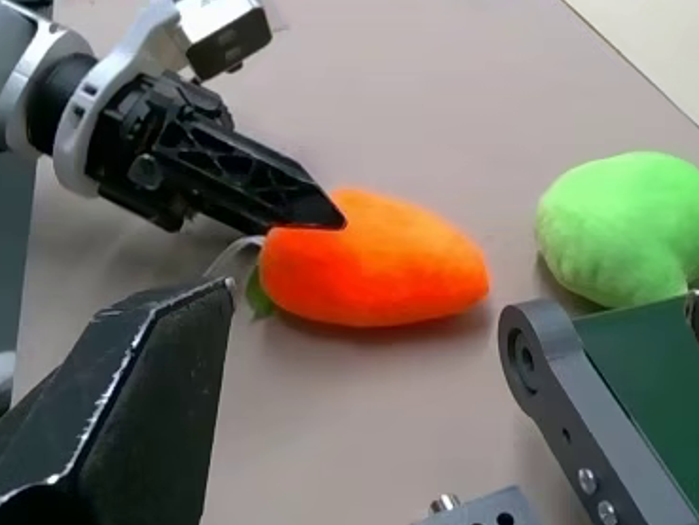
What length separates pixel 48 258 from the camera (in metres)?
0.36

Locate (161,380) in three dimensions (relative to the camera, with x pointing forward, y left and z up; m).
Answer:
(0.076, 0.018, -0.012)

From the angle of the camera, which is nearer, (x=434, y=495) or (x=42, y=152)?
(x=434, y=495)

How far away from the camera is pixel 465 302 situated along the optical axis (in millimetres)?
316

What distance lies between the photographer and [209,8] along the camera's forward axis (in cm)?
32.6

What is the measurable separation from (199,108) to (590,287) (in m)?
0.18

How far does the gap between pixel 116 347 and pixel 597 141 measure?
421 millimetres

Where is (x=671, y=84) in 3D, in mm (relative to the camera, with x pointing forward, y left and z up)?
(506, -225, 124)

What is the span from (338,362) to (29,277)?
153 mm

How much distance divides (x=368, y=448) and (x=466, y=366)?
56mm

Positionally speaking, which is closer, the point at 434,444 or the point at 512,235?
the point at 434,444

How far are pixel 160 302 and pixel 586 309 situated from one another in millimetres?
272

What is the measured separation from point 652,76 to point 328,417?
371 millimetres

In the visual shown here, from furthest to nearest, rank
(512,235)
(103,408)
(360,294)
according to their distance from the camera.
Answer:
(512,235), (360,294), (103,408)

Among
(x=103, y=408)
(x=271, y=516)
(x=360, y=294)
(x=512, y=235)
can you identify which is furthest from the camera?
(x=512, y=235)

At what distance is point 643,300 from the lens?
0.30 m

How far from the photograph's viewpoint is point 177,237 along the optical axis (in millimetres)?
373

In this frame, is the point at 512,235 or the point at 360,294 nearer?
the point at 360,294

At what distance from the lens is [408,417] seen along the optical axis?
28.8 cm

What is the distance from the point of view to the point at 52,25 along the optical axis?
0.33m

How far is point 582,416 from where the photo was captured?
0.22m

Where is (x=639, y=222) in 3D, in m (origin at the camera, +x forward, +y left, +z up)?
(0.317, -0.126, 0.017)

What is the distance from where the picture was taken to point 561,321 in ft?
0.79
